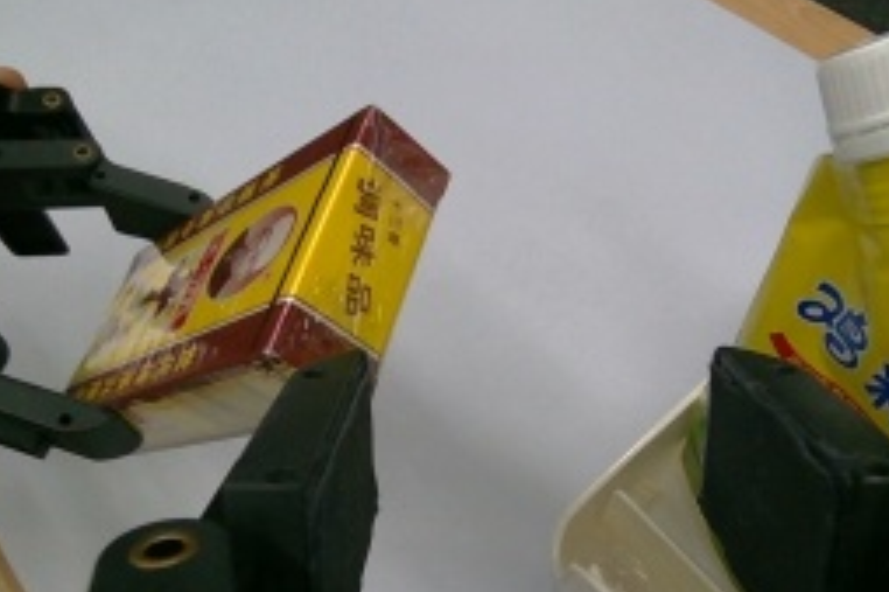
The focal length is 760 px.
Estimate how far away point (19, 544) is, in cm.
32.3
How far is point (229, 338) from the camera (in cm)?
14.7
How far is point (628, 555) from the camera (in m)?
0.29
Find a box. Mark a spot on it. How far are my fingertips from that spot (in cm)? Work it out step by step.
Where the fingertips would meet: pixel (535, 398), depth ≈ 11.2 cm
Box: pixel (267, 288), depth ≈ 14.5 cm
Forward = object depth − fingertip depth = 14.5 − 11.2 = 3.3 cm
Right of the fingertips ≈ -4.8 cm
Down from the fingertips ≈ -1.9 cm
Straight-line distance = √(forward² + right² + down²) = √(3.3² + (-4.8)² + (-1.9)²) = 6.1 cm
